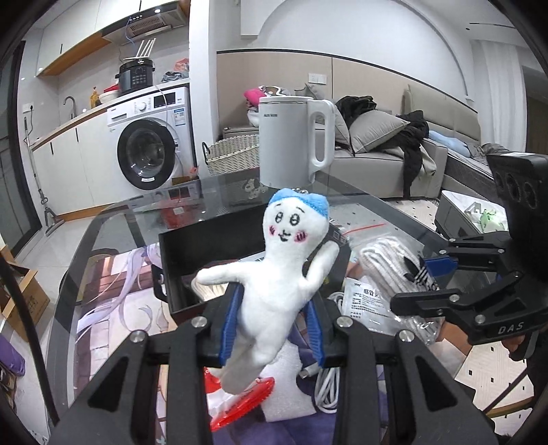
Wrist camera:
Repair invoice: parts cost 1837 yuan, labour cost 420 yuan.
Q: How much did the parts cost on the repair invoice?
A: 1837 yuan
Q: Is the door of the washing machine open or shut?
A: Shut
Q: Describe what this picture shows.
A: A gripper holds a soft white figure with a blue top over a cluttered glass table, with a kitchen counter, a washing machine and a sofa in the background.
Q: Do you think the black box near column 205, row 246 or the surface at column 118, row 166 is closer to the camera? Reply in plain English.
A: The nearer one is the black box near column 205, row 246.
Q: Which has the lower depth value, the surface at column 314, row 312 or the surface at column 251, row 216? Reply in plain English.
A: It's the surface at column 314, row 312.
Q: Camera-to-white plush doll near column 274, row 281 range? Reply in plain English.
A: Estimated at 0.098 m.
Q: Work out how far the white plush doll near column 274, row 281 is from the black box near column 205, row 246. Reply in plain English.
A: About 0.174 m apart.
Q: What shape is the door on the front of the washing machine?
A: Round
